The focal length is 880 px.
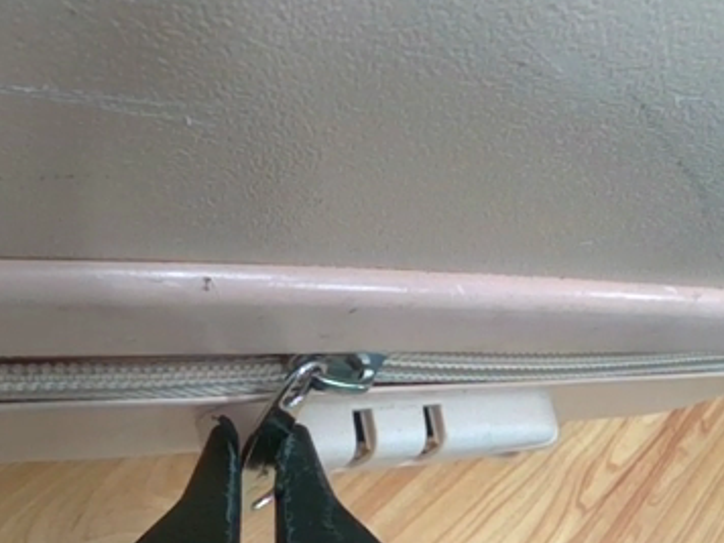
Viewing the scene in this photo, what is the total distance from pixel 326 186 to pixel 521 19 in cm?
2.3

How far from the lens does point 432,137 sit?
8.2 centimetres

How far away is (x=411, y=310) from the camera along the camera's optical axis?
106mm

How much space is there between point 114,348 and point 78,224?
0.075ft

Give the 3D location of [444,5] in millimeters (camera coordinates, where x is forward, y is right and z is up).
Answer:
(68, 6, 20)

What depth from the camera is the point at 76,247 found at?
3.12 inches

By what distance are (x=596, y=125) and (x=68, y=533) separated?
17.5 cm

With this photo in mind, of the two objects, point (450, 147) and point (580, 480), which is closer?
point (450, 147)

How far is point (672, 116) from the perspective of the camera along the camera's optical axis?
0.090 metres

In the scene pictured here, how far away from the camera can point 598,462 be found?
0.326 meters

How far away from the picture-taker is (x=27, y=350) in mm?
90

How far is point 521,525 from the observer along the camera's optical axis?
29.4 centimetres

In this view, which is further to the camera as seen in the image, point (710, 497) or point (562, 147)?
point (710, 497)

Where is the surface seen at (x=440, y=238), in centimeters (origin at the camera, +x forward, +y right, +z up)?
(9.9, 0.8, 0.3)

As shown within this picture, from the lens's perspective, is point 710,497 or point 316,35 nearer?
point 316,35

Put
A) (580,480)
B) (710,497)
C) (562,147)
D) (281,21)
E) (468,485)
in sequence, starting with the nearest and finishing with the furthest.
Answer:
1. (281,21)
2. (562,147)
3. (468,485)
4. (580,480)
5. (710,497)

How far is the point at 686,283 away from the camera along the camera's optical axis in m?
0.131

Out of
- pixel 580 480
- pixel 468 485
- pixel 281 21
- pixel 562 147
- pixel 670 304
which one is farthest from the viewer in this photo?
pixel 580 480

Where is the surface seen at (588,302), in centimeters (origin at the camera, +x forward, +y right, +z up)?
(12.1, 3.0, -0.4)

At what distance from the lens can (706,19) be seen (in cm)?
7.8

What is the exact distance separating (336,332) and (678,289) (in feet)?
0.178

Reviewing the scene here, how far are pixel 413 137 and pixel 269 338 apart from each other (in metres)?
0.034

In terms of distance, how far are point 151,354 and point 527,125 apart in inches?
1.92
